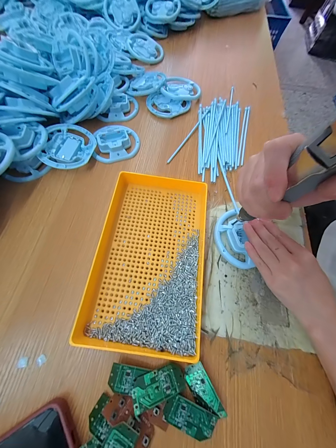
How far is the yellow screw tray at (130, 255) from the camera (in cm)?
25.2
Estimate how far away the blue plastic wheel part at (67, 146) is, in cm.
32.6
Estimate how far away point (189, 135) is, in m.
0.369
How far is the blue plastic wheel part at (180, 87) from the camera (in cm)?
41.6
